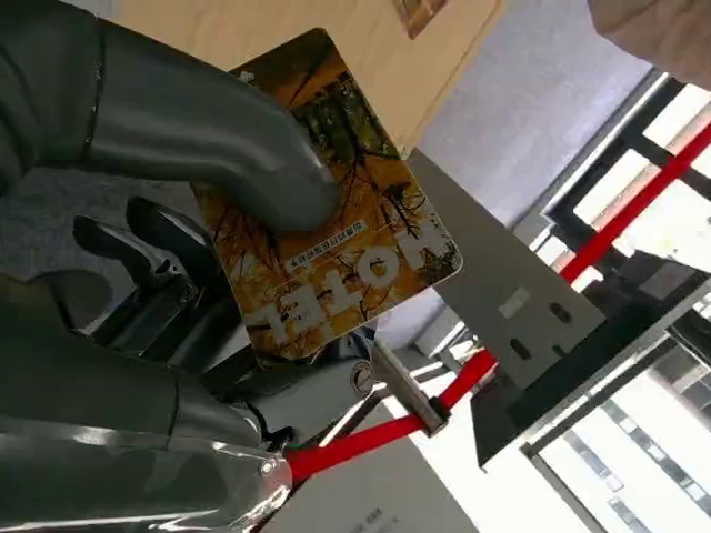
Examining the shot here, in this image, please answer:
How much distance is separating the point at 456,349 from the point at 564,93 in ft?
7.336

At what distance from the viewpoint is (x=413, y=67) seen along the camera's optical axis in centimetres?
45.9

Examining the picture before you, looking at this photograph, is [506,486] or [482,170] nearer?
[482,170]

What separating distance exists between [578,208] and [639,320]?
2.703m

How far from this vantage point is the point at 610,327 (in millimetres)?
866

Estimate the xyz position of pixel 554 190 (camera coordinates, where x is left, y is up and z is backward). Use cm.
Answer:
(-128.7, 49.4, -320.2)

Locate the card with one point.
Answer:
[374,205]

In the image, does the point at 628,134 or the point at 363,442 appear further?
the point at 628,134

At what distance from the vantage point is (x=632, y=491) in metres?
3.020

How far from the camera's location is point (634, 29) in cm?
70.0

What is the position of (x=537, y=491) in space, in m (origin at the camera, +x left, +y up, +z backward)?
(-1.201, -1.497, -3.242)

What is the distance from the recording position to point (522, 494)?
3162 millimetres

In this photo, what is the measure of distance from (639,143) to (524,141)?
1108mm

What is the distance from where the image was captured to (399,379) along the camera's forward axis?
4.330ft

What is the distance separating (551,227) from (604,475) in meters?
1.633

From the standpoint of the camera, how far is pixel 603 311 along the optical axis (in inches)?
35.88

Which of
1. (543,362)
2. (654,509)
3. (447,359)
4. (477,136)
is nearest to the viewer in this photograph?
(543,362)

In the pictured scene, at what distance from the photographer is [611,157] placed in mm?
3183
